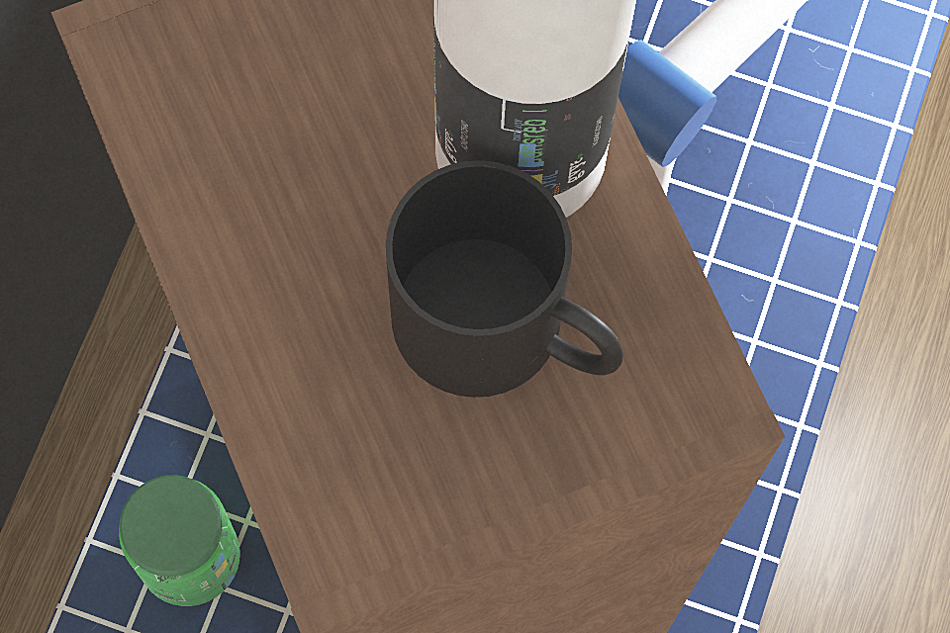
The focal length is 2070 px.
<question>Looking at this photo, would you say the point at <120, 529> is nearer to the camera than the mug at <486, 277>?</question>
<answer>No</answer>
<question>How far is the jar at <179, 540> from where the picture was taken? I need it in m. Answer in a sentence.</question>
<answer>I'd estimate 1.56m.</answer>
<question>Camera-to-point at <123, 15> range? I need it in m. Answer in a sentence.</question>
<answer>Its depth is about 1.08m.</answer>
